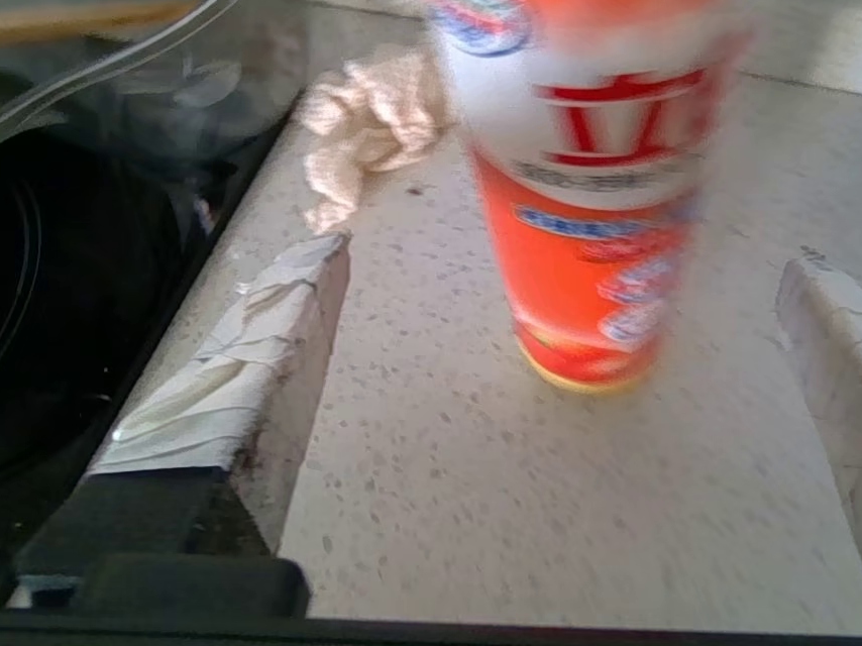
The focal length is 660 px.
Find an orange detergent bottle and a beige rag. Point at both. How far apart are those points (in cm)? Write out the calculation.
Orange detergent bottle: pixel (590, 221), depth ~ 14.8 cm
Beige rag: pixel (368, 130), depth ~ 30.8 cm
Gap across the image ~ 10.1 cm
Depth gap = 30.8 - 14.8 = 16.0 cm
Total distance = sqrt(gap across the image**2 + depth gap**2) = sqrt(10.1**2 + 16.0**2) = 18.9 cm
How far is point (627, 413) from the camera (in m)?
0.247
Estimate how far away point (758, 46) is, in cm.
31.2
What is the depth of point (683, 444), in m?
0.240
